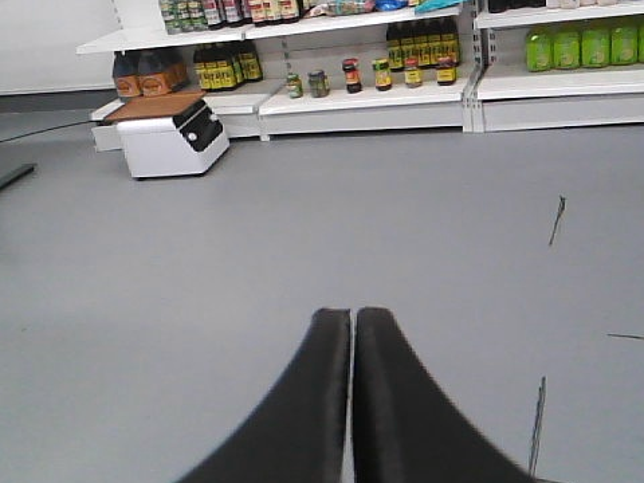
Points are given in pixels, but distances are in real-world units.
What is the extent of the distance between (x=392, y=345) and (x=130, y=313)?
1914mm

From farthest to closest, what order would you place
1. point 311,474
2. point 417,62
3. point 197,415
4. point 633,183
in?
1. point 417,62
2. point 633,183
3. point 197,415
4. point 311,474

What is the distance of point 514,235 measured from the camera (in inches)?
73.87

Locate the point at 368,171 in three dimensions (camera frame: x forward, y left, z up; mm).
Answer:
(2438, -170, 260)

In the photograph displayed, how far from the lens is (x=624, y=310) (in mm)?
1517

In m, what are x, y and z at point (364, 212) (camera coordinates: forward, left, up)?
(2.171, -0.138, 0.094)

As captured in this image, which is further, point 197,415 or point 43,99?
point 43,99

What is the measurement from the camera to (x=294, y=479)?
6.9 cm

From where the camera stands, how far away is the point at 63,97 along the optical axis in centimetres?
391.9

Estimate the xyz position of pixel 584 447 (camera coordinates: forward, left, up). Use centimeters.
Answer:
(122.7, -47.7, -37.4)

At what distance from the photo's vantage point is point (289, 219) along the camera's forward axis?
7.308ft

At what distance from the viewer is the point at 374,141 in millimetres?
2678

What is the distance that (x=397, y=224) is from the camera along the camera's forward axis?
2059 mm

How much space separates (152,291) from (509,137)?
4.568 feet

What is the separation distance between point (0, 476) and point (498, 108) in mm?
1952

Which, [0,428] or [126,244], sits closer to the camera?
[0,428]

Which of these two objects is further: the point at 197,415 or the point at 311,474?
the point at 197,415

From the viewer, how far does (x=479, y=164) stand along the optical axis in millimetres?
2314

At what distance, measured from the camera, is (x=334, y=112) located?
2.74 m

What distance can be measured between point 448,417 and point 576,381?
1.40 m

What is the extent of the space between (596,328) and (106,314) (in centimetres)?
130.7

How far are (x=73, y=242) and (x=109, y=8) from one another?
1.60 meters

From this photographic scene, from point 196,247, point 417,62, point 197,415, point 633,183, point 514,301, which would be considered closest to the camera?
point 197,415
